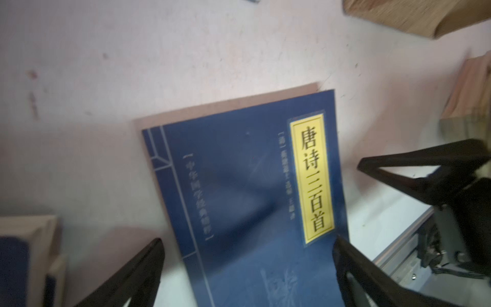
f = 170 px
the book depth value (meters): 0.121
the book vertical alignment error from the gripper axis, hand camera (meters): 0.005 up
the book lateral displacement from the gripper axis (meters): 0.004 to the right
